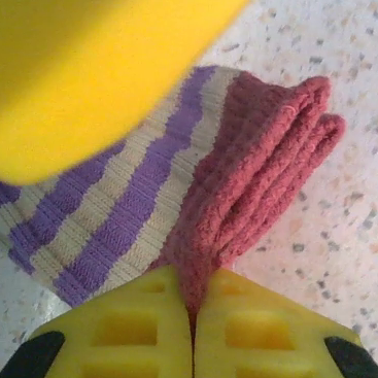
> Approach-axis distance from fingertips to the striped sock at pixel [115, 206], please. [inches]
1.2
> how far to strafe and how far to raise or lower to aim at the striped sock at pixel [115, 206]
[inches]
left 0.9, up 0.1
